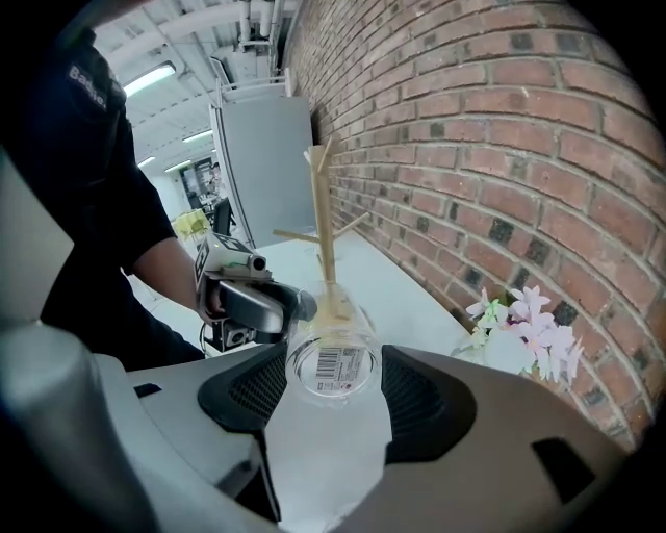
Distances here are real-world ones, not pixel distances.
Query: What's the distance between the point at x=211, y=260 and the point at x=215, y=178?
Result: 5461 mm
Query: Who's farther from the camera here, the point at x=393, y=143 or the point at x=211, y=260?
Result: the point at x=393, y=143
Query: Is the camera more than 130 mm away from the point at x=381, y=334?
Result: yes
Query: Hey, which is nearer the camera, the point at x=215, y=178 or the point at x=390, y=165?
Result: the point at x=390, y=165
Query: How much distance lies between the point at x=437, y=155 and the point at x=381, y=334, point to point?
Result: 428 mm
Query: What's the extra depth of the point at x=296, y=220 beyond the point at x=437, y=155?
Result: 760 mm
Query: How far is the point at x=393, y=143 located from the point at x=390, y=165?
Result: 67 mm
